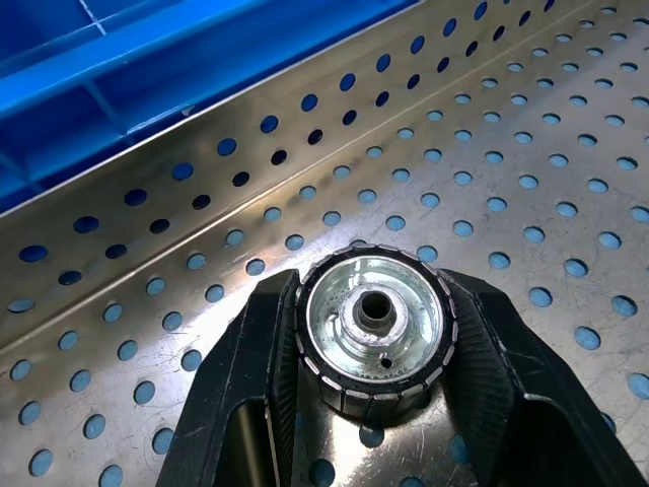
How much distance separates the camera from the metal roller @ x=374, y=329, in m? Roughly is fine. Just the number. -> 0.09
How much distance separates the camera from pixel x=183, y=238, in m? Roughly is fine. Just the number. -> 0.13
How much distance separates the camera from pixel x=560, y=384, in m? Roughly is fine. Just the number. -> 0.06
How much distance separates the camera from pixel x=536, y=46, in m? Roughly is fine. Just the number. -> 0.18
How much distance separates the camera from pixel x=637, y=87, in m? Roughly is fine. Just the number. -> 0.16
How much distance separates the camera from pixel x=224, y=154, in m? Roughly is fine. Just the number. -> 0.12
